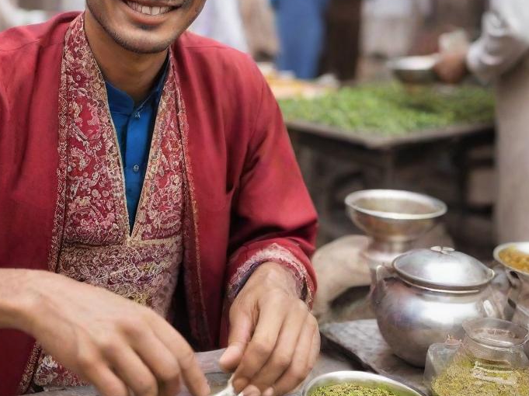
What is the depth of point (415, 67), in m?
4.80
